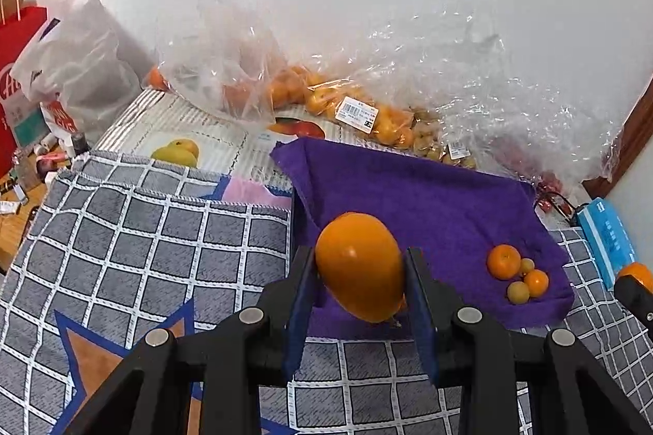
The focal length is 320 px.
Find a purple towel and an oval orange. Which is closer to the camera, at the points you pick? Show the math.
Purple towel: pixel (455, 213), depth ≈ 39.4 cm
Oval orange: pixel (357, 252), depth ≈ 10.6 cm
Depths: 10.6 < 39.4
Closer to the camera: oval orange
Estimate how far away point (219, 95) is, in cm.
35.5
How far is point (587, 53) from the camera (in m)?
0.471
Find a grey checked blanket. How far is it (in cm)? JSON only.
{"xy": [124, 250], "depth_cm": 22.0}
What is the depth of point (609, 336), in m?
0.298
